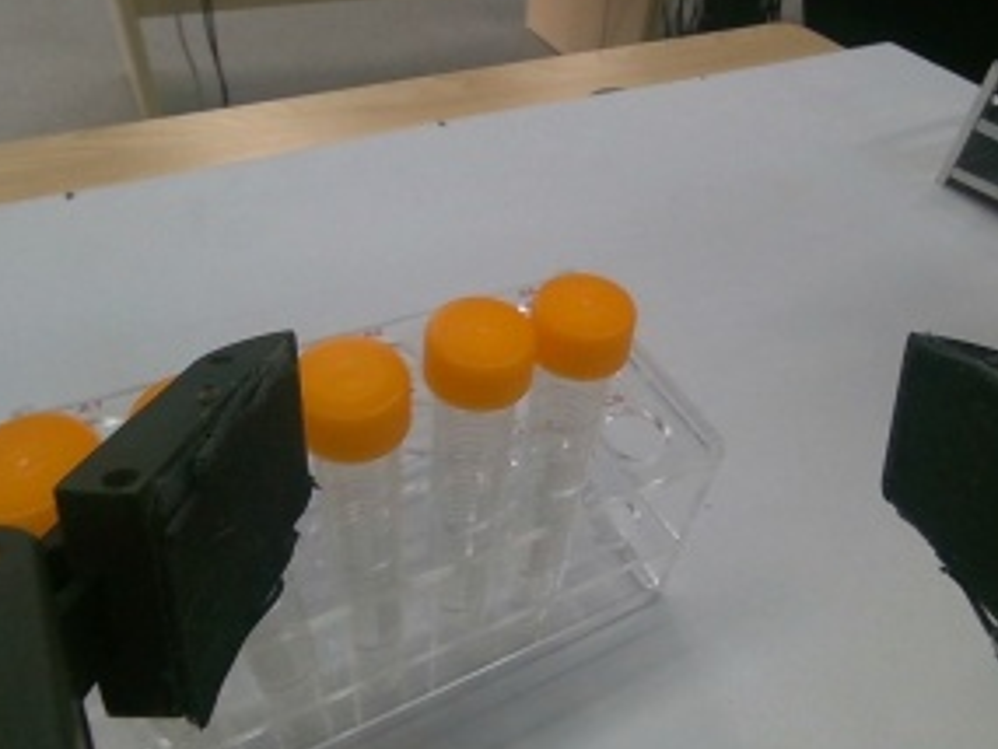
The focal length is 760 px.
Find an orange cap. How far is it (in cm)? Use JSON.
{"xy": [355, 372], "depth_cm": 12.9}
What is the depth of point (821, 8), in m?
1.429
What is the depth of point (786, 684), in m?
0.223
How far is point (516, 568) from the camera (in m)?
0.188
